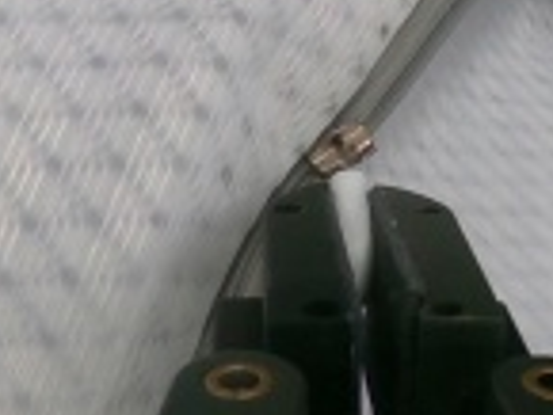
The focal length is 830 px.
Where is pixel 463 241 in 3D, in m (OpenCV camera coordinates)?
(0.022, 0.004, 0.098)

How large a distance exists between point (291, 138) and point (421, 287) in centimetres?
7.6

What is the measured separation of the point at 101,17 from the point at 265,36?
1.22 inches

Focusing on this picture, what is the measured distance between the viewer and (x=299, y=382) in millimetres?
77

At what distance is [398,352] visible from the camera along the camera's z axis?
0.285 feet

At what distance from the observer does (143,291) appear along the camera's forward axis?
5.39 inches

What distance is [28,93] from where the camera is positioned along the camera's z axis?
0.148 meters

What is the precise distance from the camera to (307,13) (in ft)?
0.553

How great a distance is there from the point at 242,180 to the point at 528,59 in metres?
0.086

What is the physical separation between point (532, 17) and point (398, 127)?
0.173 ft

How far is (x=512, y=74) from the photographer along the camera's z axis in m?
0.193

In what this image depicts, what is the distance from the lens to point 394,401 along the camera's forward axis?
0.087 meters

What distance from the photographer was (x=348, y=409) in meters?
0.085

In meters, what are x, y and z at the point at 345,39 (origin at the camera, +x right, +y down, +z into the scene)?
(0.014, -0.033, 0.169)

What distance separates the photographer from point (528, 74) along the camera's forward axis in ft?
0.638

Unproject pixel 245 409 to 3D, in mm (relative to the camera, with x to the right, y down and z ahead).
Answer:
(-3, 18, 73)

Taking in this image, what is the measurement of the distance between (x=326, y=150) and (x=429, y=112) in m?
0.042

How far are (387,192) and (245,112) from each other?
0.046 metres
